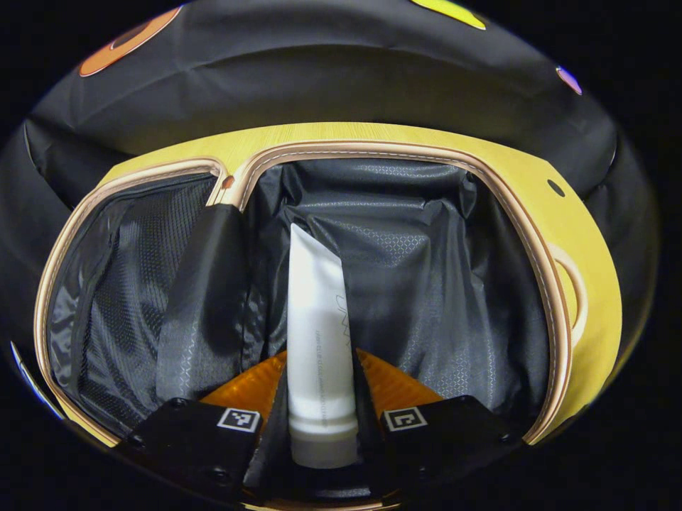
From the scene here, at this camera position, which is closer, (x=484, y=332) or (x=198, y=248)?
(x=198, y=248)

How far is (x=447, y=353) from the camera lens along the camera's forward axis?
0.491 ft

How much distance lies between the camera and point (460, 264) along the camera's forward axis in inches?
7.19

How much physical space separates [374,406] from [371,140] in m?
0.193

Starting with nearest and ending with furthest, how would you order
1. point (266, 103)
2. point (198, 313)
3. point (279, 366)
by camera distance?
point (198, 313) < point (279, 366) < point (266, 103)

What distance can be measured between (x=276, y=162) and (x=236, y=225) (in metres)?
0.068

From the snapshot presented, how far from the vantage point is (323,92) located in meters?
0.249

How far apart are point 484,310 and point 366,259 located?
0.381 ft

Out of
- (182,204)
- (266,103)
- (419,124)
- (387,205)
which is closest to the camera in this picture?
(182,204)

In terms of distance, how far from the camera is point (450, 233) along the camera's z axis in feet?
0.635

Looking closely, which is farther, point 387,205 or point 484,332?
point 387,205

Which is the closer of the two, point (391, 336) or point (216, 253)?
point (216, 253)

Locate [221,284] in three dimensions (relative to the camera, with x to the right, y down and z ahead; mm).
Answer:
(-63, 18, 107)

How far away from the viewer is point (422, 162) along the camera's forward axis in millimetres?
169

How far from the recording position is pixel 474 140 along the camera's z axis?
0.321m

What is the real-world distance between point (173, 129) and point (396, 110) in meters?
0.378

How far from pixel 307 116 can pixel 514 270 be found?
0.352 metres

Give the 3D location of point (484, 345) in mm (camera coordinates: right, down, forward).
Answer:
(122, 84, 146)

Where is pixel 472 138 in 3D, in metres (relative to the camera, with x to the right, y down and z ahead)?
(0.260, -0.258, 0.326)

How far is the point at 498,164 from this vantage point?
0.296 metres

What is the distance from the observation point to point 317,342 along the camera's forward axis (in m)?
0.122

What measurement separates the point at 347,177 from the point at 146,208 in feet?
0.588

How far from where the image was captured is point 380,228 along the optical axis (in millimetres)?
190
